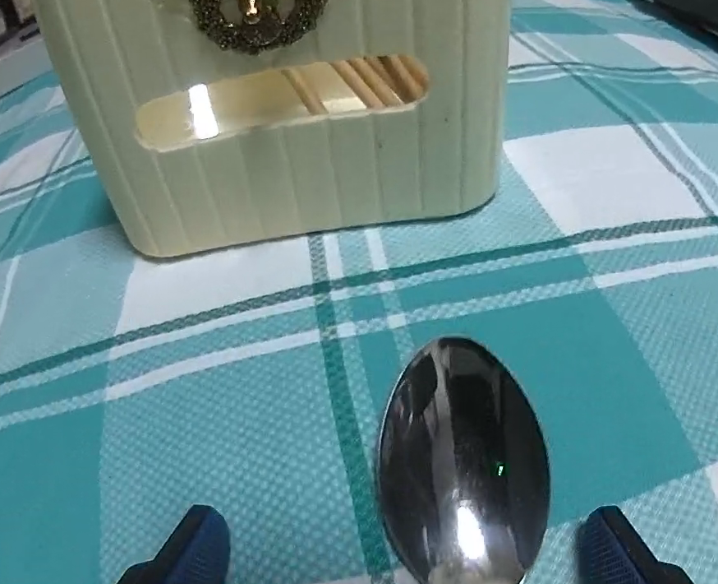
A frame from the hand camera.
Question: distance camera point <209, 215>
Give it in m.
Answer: Somewhere near 0.185 m.

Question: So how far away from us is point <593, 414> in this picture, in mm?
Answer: Close to 126 mm.

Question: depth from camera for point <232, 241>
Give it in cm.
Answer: Estimated at 19.3 cm.

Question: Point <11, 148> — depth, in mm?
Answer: I'd say 357 mm.

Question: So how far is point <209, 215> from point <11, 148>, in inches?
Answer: Roughly 12.6 in.

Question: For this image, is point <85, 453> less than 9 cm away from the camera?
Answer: No.

